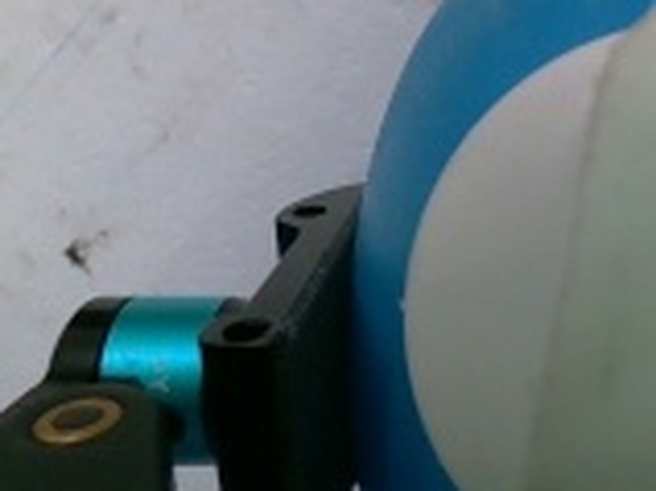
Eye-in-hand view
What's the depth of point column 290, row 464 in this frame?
It's about 82 millimeters away.
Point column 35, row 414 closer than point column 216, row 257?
Yes
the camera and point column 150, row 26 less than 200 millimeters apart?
No
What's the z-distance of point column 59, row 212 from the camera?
The depth is 265 millimeters.
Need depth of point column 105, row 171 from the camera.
Roughly 262 millimeters from the viewpoint.
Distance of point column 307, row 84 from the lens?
Depth: 247 millimeters.
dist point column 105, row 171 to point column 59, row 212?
Around 17 millimeters.
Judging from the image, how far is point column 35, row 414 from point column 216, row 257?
Close to 174 millimeters.
